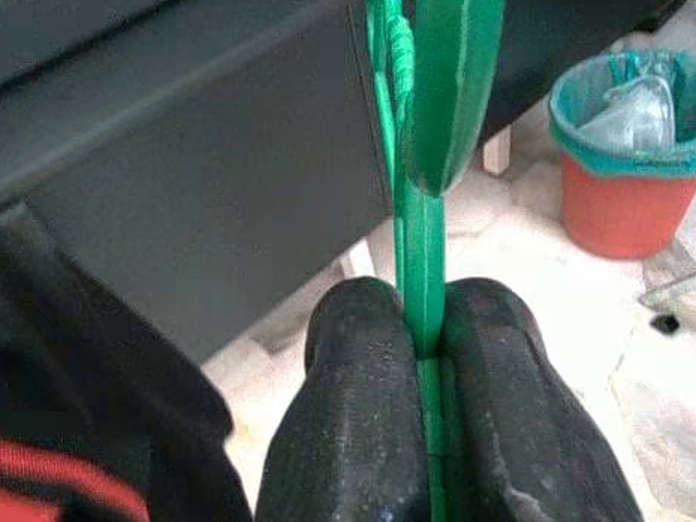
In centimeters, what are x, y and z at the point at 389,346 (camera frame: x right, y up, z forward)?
(0.5, -1.0, 7.4)

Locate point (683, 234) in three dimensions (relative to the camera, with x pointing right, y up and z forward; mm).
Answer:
(561, 45, 991)

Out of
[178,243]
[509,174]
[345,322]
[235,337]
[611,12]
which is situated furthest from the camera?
[509,174]

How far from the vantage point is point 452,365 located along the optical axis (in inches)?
2.91

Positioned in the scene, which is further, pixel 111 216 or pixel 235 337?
pixel 235 337

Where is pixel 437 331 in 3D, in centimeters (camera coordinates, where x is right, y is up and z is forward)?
(1.2, -1.0, 8.3)

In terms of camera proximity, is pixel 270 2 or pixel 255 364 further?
pixel 255 364

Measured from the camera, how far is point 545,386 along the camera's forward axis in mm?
66

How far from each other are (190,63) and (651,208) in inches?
26.12

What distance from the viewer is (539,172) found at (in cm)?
115.4

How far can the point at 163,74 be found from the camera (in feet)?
1.890

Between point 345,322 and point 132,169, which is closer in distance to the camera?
point 345,322

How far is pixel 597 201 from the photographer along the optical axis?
2.942 feet

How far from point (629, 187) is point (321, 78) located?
1.558 ft

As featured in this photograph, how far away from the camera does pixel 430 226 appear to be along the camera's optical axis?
0.079 metres

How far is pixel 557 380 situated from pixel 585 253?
1.006 m

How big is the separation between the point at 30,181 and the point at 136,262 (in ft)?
0.429

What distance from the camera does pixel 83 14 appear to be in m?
0.626

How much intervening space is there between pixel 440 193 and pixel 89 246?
1.831ft

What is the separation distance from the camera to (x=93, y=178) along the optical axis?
0.541 metres

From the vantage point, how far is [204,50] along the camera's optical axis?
0.593 metres

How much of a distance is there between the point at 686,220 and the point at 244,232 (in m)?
0.764

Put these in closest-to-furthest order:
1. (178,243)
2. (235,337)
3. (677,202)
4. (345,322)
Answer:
1. (345,322)
2. (178,243)
3. (235,337)
4. (677,202)
